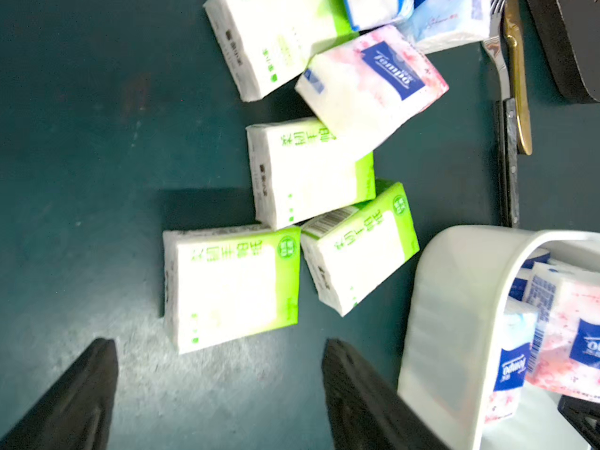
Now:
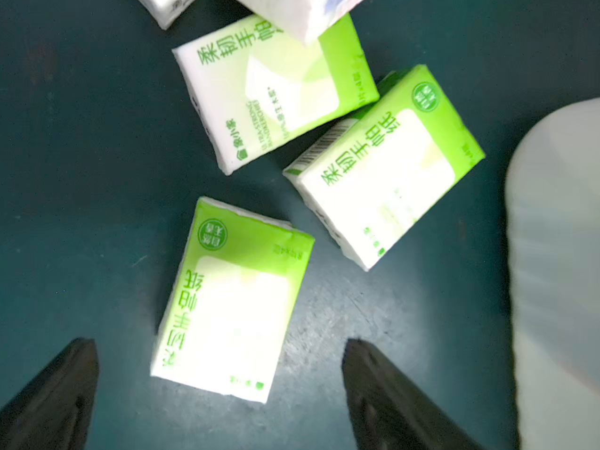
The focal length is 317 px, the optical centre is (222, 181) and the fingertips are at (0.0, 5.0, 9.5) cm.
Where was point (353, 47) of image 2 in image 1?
[370, 161]
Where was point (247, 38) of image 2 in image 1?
[313, 137]
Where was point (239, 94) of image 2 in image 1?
[298, 174]
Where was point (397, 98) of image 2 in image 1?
[384, 202]
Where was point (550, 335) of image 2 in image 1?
[426, 372]
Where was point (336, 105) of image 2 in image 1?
[354, 198]
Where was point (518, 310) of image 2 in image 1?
[408, 354]
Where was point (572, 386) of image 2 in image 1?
[433, 405]
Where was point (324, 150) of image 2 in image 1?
[335, 225]
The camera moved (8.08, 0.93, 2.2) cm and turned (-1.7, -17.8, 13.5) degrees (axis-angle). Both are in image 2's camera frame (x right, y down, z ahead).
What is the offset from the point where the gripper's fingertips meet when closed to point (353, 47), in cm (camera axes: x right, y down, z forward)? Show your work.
In image 1: (370, 161)
Lens distortion: small
With the camera's turn undone = (370, 161) rotated by (1.7, 17.8, -13.5) degrees = (503, 90)
Disparity in x = 503 - 353 = 150 px
Pixels from centre = 503 - 222 = 281 px
Depth = (focal length · move right - pixels from centre · move ahead) / disparity = (317 · 8.08 - 281 · 2.2) / 150 = (2561.36 - 618.2) / 150 = 1943.16 / 150 = 13.0 cm
Right of the camera ≈ 5.4 cm
Down from the camera ≈ -5.1 cm
Offset = (right, down, depth) - fingertips = (5.4, -5.1, 13.0) - (0.0, 5.0, 9.5) = (5.4, -10.1, 3.5) cm
Is that point where the fingertips would close? no
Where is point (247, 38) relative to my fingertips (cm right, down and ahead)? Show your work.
In image 1: (313, 137)
Lens distortion: small
With the camera's turn undone = (313, 137) rotated by (1.7, 17.8, -13.5) degrees = (417, 84)
Disparity in x = 417 - 247 = 170 px
Pixels from centre = 417 - 222 = 195 px
Depth = (focal length · move right - pixels from centre · move ahead) / disparity = (317 · 8.08 - 195 · 2.2) / 170 = (2561.36 - 429) / 170 = 2132.36 / 170 = 12.5 cm
Right of the camera ≈ 1.0 cm
Down from the camera ≈ -5.3 cm
Offset = (right, down, depth) - fingertips = (1.0, -5.3, 12.5) - (0.0, 5.0, 9.5) = (1.0, -10.3, 3.0) cm
Is that point where the fingertips would close? no
